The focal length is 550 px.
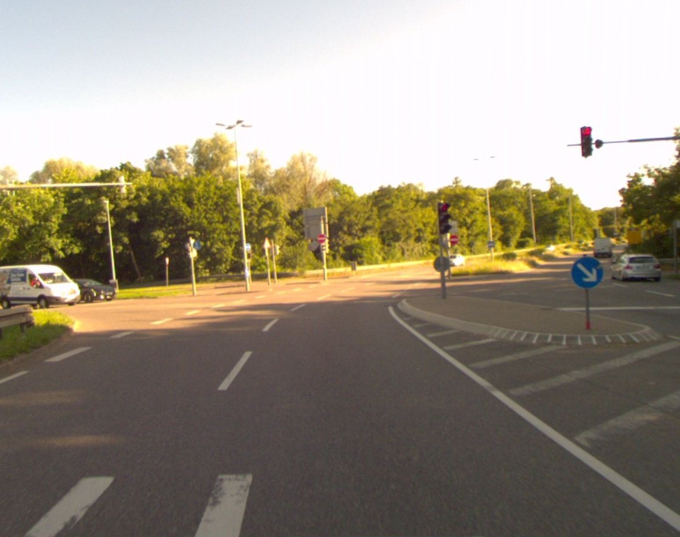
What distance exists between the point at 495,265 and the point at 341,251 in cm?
2859

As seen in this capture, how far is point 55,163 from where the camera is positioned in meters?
70.6

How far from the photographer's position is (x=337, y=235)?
74285mm

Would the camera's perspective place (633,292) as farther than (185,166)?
No

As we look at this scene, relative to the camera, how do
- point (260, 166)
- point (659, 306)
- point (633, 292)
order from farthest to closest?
point (260, 166) > point (633, 292) > point (659, 306)

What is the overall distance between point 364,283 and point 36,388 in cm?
3008

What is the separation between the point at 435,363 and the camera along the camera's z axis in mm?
9121

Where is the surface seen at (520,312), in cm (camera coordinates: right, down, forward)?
(482, 119, 1551)

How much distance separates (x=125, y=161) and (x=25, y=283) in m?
31.2

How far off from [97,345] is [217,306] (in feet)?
34.4

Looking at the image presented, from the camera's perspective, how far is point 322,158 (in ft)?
262

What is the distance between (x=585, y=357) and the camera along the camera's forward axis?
9574mm

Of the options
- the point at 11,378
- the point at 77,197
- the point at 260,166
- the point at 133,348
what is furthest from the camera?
the point at 260,166

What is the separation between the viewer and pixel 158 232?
52594 mm

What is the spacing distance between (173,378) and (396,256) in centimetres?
6858

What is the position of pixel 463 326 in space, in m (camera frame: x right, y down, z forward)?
(2.67, 1.28, 12.46)

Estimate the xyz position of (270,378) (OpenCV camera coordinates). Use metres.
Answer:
(-1.06, 1.60, 7.86)

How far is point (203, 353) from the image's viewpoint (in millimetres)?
10147

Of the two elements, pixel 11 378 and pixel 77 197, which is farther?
pixel 77 197

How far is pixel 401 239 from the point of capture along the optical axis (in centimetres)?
7876

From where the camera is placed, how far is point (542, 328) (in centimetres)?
1183

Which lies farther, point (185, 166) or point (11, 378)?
point (185, 166)

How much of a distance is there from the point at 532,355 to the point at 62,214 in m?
51.1
